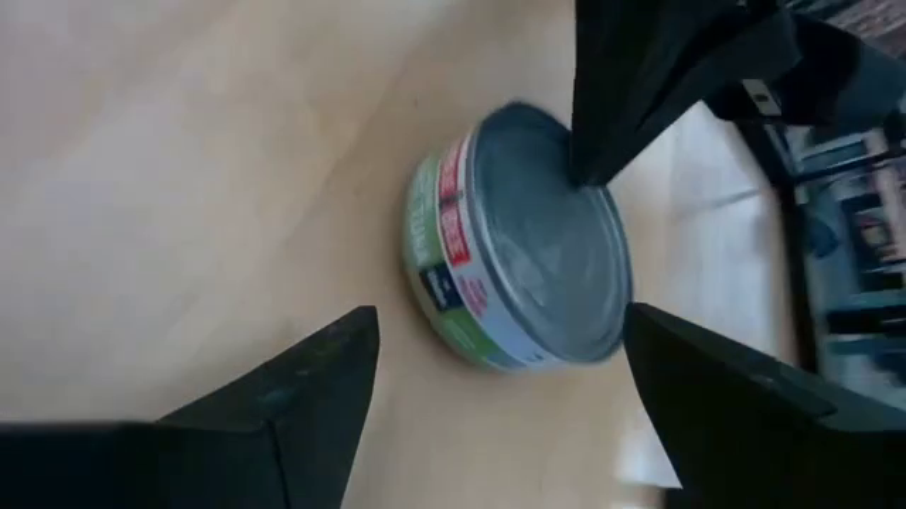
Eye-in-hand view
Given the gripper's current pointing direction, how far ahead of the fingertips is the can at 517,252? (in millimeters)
Around 28mm forward.
